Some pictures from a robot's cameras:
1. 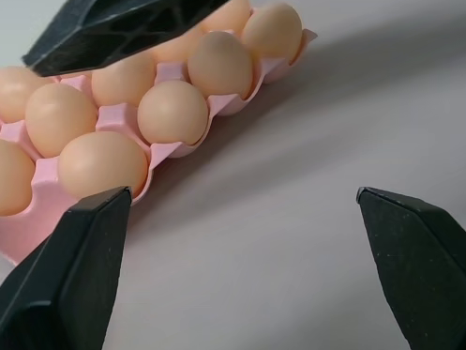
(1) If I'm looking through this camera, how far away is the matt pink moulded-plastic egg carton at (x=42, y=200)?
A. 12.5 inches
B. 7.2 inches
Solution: B
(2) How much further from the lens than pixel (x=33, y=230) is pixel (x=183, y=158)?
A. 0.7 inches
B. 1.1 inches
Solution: B
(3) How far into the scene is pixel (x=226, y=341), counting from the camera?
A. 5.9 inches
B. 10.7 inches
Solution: A
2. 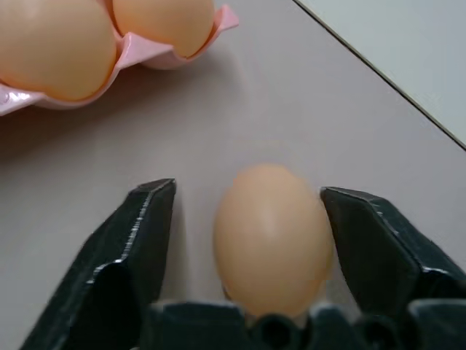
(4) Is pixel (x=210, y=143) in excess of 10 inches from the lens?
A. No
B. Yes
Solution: A
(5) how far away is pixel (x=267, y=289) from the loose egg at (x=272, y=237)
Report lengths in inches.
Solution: 0.5 inches
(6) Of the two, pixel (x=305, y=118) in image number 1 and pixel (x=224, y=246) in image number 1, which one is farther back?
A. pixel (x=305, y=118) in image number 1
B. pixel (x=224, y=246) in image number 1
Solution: A
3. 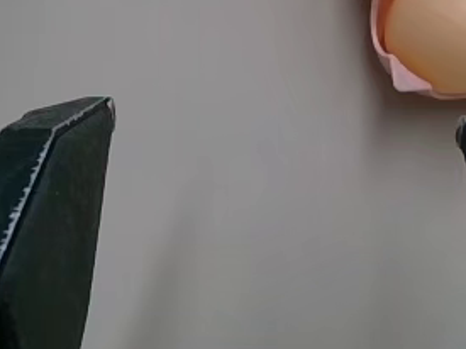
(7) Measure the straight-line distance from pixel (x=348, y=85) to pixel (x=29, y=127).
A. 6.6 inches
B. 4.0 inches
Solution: A
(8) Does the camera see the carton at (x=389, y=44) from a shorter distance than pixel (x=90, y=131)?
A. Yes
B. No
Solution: B
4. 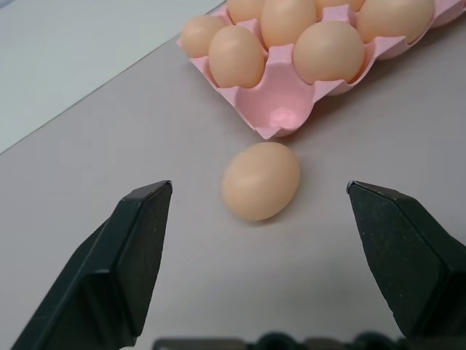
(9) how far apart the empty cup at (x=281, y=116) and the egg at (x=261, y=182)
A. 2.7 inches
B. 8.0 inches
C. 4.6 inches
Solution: A
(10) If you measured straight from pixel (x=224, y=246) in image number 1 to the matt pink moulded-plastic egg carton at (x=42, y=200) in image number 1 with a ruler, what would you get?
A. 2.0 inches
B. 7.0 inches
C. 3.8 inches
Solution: C
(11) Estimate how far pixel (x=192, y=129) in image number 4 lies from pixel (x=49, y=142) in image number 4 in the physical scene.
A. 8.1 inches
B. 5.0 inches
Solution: B
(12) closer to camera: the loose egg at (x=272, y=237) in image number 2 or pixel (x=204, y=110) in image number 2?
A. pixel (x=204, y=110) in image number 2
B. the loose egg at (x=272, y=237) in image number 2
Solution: B
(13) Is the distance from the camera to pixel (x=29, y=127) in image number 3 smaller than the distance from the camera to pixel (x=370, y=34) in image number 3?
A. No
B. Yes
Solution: B
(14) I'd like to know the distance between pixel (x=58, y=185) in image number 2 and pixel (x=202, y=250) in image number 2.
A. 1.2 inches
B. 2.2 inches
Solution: B
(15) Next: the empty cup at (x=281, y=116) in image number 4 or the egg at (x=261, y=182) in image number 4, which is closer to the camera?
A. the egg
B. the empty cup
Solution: A
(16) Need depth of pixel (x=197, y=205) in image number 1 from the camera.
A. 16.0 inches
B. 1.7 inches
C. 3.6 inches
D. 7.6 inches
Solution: D
